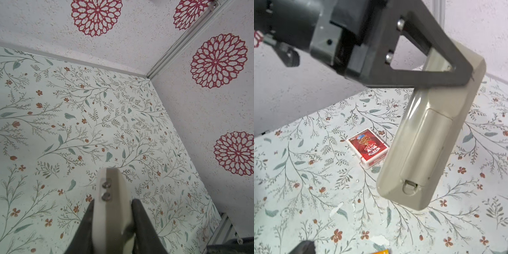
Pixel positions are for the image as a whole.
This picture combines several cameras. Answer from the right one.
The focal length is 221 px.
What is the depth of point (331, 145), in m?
0.514
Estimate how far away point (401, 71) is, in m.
0.152
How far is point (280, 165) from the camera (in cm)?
48.1
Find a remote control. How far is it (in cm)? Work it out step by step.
Pixel: (422, 146)
Edges: (403, 112), (458, 136)
Size in the image = sqrt((458 - 403)^2 + (136 - 112)^2) = 60 px
Actual size ≈ 4.9 cm
Distance = focal length * actual size / size in the image = 221 * 4.9 / 60 = 18.0 cm
